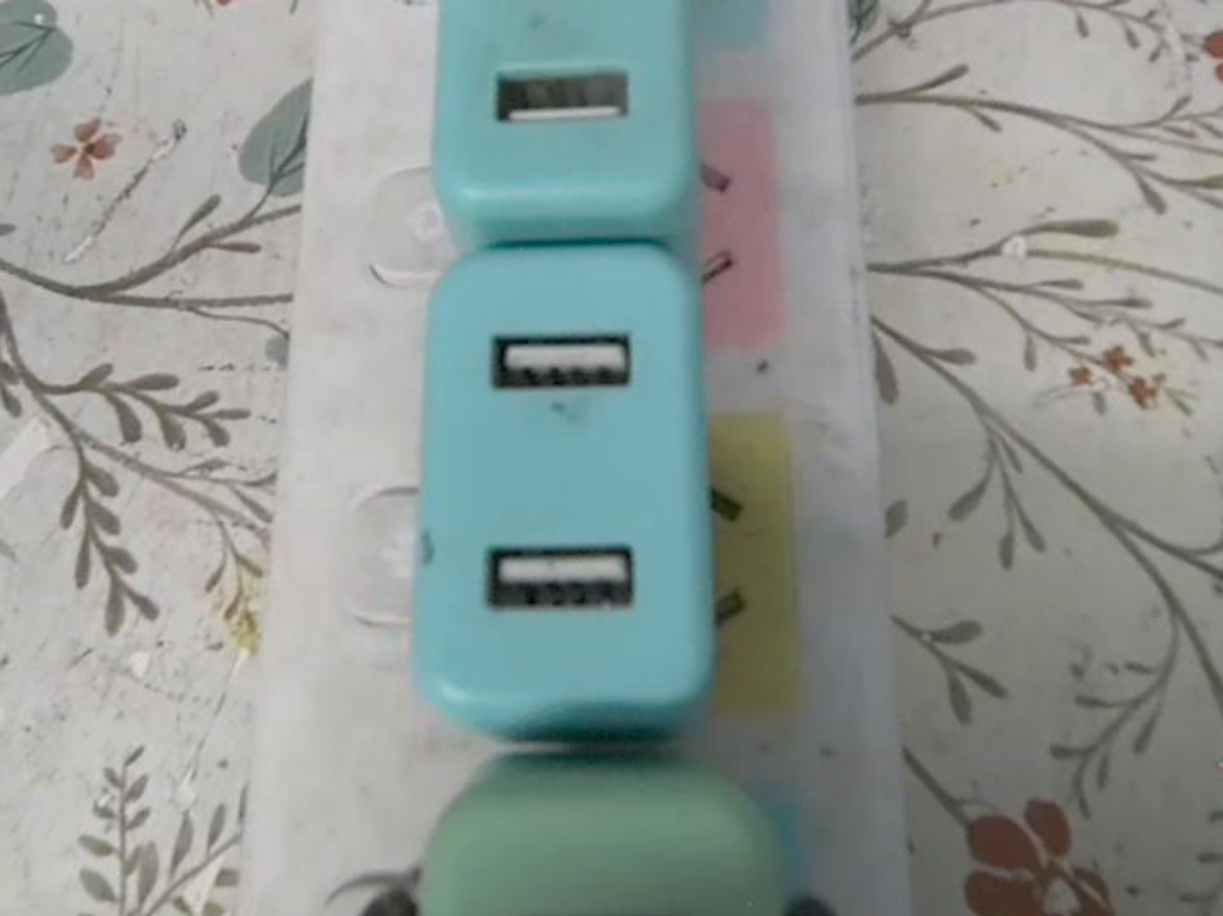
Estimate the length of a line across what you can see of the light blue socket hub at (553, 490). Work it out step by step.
True size ≈ 2.5 cm
Edge pixels: (422, 490), (707, 490)
Apparent size = 707 − 422 = 285 px
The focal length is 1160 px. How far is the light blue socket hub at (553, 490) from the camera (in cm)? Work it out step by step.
Distance from the camera = focal length × true size / apparent size = 1160 × 2.5 / 285 = 10.2 cm
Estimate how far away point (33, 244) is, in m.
0.196
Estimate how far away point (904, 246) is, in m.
0.185
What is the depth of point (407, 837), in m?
0.134
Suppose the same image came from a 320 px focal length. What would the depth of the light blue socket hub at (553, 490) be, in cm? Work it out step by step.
Distance from the camera = focal length × true size / apparent size = 320 × 2.5 / 285 = 2.8 cm
